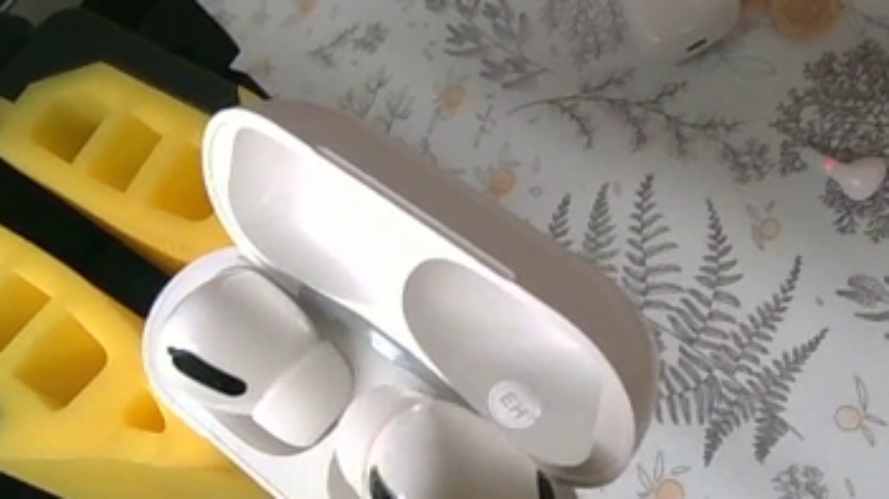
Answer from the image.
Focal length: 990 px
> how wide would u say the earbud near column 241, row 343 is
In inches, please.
Around 0.5 in.
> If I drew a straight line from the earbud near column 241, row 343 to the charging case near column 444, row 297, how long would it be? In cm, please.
Around 2.4 cm.
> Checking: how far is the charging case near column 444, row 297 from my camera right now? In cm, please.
Around 10.0 cm.
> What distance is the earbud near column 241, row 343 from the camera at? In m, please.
Around 0.107 m.
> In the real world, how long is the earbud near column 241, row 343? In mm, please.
Around 22 mm.
